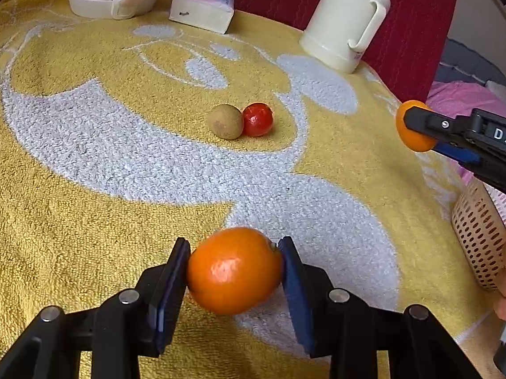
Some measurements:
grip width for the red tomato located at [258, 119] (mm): 25
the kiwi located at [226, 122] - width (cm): 2.8
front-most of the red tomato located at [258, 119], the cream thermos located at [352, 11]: red tomato
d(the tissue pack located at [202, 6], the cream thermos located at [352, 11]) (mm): 255
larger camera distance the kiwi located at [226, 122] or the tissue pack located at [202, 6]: tissue pack
